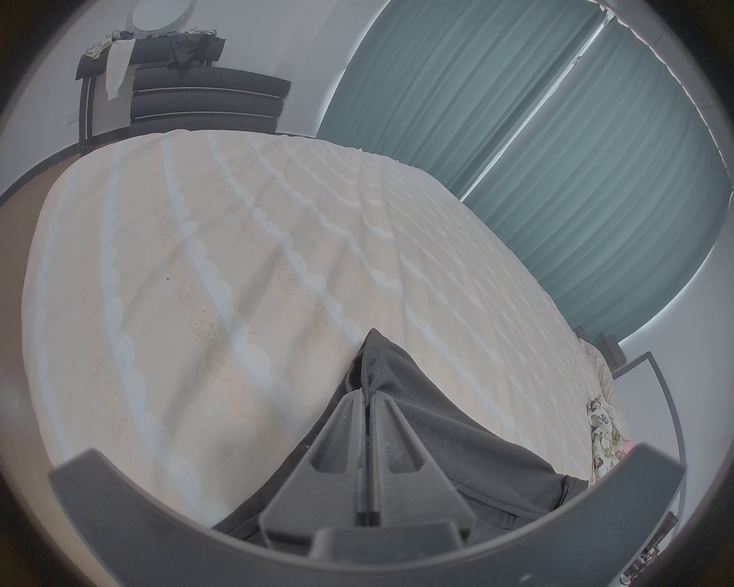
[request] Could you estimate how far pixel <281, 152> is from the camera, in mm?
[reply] 310 mm
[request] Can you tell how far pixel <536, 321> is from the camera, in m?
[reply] 0.467 m
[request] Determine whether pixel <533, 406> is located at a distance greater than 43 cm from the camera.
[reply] no
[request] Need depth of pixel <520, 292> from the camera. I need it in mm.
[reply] 526 mm
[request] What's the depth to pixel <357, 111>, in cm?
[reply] 136.6 cm
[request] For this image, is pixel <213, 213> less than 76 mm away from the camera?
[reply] no
